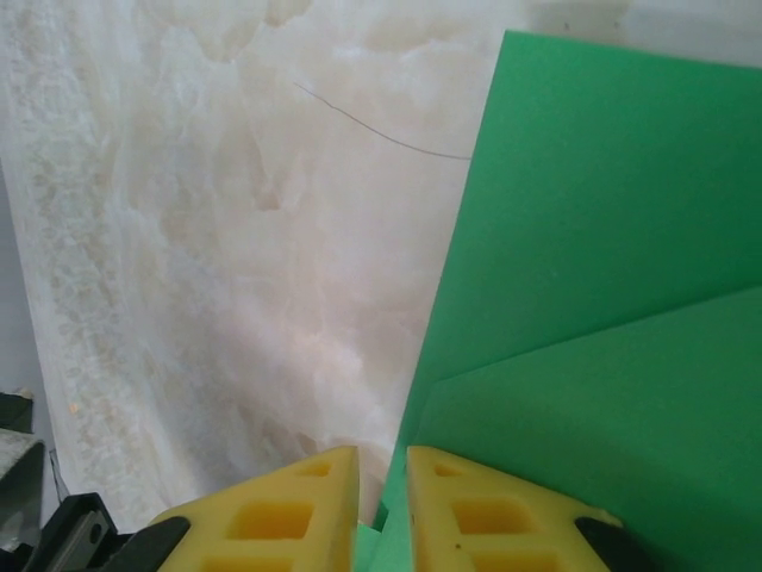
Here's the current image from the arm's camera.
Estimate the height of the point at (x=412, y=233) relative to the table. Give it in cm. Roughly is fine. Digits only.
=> 0
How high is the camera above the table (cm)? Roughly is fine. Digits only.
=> 7
